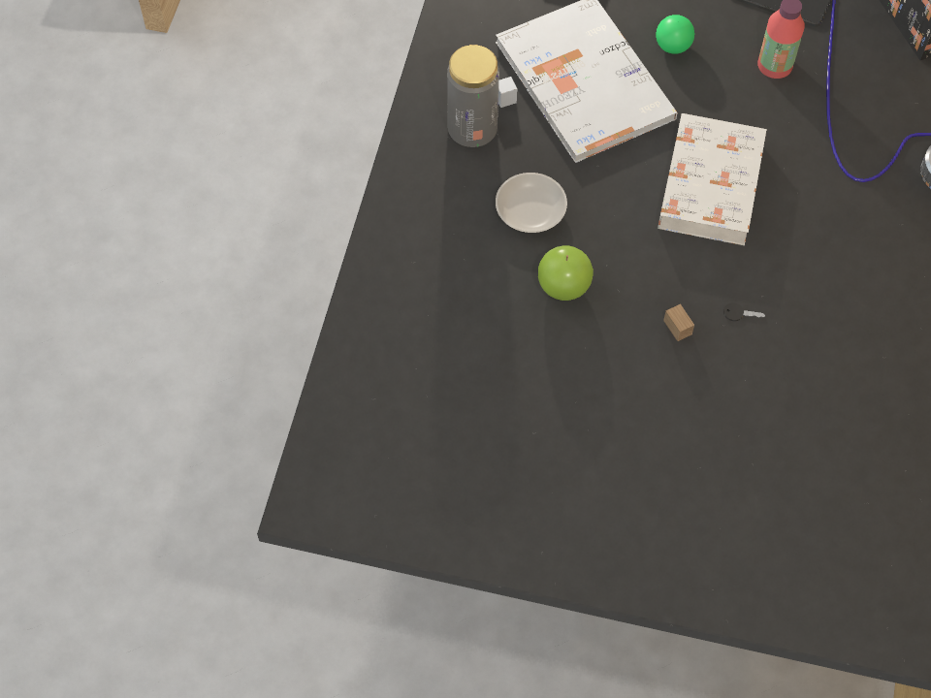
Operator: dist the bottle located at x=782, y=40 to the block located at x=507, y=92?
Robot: roughly 0.40 m
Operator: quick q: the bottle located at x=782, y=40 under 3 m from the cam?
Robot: yes
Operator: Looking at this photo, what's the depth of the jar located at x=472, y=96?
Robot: roughly 2.22 m
